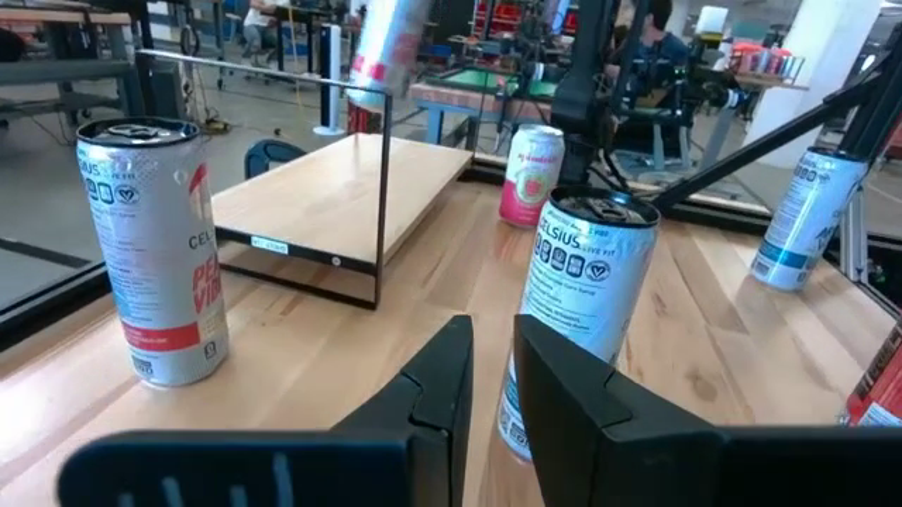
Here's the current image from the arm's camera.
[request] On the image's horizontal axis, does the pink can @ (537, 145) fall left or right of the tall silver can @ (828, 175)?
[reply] Left
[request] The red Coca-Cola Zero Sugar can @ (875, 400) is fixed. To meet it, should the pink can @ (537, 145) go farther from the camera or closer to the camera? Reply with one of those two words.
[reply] Closer
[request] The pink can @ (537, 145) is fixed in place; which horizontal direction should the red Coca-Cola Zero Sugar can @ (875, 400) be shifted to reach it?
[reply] Left
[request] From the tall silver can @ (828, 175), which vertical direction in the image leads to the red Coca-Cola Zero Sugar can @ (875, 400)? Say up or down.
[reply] Down
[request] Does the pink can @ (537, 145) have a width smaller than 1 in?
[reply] No
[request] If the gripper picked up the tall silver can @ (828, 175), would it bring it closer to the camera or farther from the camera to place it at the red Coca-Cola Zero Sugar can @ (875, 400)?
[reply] Closer
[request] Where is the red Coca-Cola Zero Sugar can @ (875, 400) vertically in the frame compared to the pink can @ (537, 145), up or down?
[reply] Down
